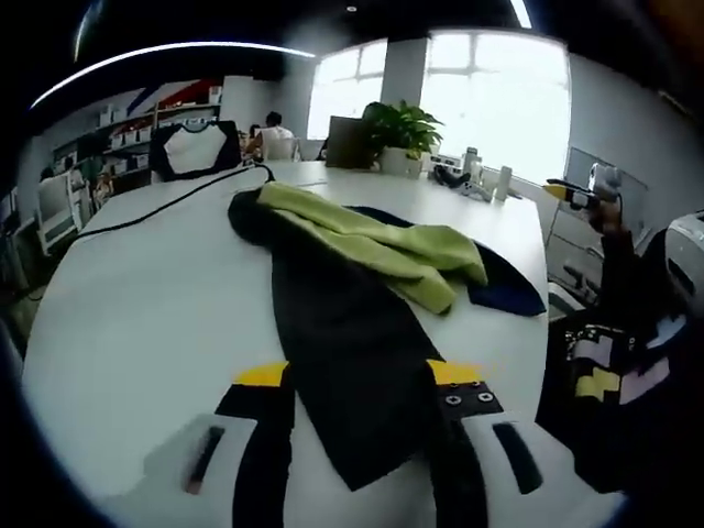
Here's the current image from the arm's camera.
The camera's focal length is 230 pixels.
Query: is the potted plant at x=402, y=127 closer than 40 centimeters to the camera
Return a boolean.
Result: false
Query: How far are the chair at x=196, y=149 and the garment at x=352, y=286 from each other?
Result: 110.8 centimeters
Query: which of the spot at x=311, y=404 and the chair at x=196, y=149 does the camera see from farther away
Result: the chair at x=196, y=149
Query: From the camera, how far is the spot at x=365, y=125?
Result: 94.9 centimeters
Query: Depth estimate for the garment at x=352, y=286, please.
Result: 18.7 centimeters
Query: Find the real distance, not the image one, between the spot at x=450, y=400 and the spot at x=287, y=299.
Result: 13.7 centimeters
